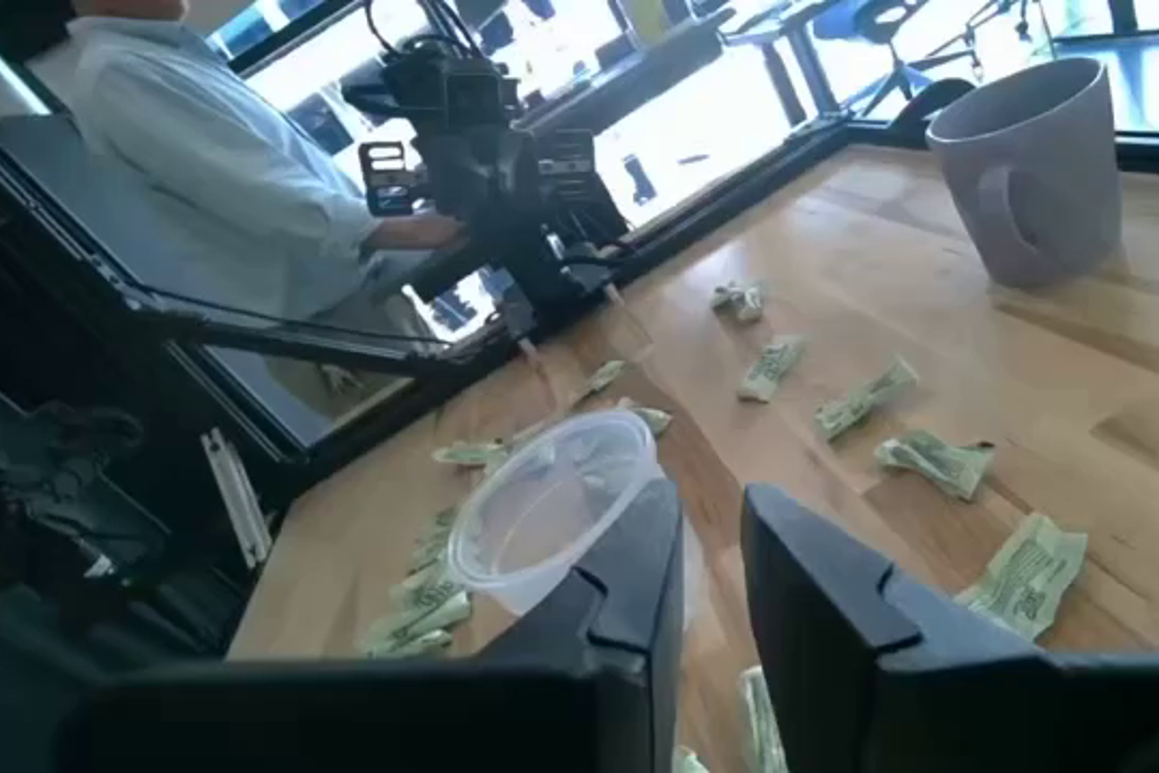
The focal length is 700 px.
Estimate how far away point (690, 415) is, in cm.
47.1
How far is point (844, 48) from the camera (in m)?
3.001
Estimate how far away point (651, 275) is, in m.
0.730
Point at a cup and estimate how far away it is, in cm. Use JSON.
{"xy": [1020, 138], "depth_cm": 33.7}
